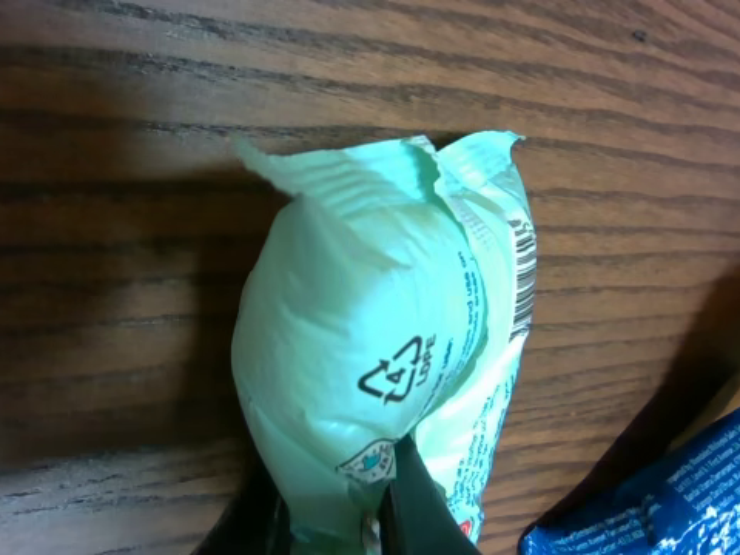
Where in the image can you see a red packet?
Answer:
I can't see the red packet here.
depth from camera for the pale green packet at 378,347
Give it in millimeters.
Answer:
Around 75mm
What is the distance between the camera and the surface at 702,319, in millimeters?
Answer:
Around 195mm
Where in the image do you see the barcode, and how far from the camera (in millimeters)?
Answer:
520,275, 107mm
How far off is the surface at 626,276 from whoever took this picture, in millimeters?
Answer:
Around 162mm
